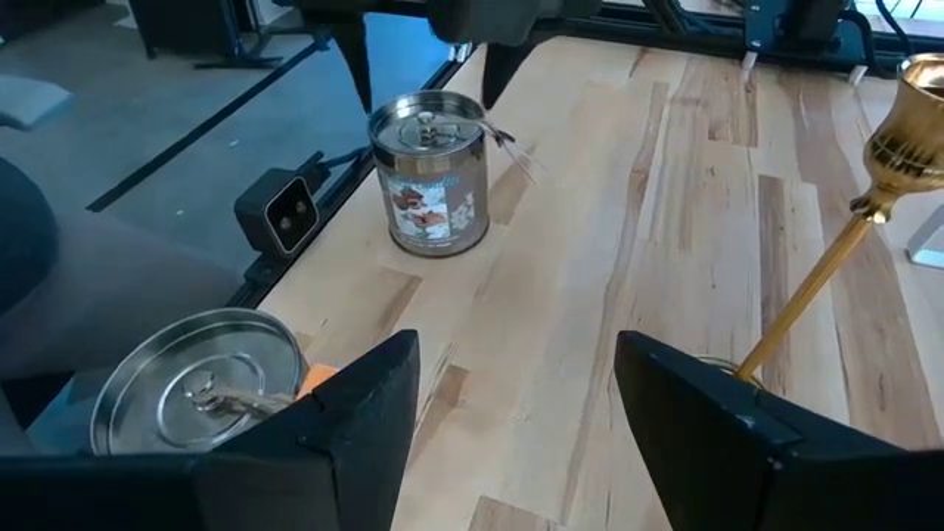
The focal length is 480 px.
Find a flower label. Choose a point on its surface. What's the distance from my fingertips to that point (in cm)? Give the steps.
Where the fingertips would meet: pixel (527, 346), depth ≈ 10.9 cm
Flower label: pixel (422, 210), depth ≈ 31.5 cm
Ahead = object depth − fingertip depth = 31.5 − 10.9 = 20.6 cm
Right of the fingertips ≈ -4.9 cm
Down from the fingertips ≈ -5.5 cm
Straight-line distance = √(ahead² + right² + down²) = √(20.6² + (-4.9)² + (-5.5)²) = 21.9 cm
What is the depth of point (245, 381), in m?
0.190
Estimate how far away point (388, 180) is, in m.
0.309
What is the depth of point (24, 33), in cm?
272.2
